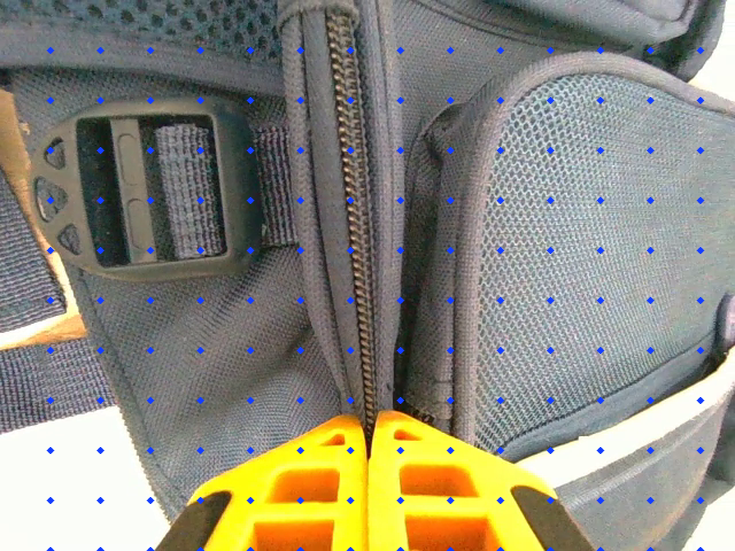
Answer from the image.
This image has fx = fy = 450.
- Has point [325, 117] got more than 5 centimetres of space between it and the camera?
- yes
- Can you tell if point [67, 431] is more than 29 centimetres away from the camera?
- no
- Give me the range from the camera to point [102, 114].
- ~9.3 centimetres
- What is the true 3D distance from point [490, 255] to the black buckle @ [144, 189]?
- ~7.9 centimetres
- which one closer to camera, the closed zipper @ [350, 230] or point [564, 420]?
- the closed zipper @ [350, 230]
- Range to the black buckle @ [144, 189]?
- ~9.8 centimetres
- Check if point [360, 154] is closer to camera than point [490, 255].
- yes
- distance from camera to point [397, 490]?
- ~6.3 centimetres
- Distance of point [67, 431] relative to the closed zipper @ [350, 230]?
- ~12.4 centimetres
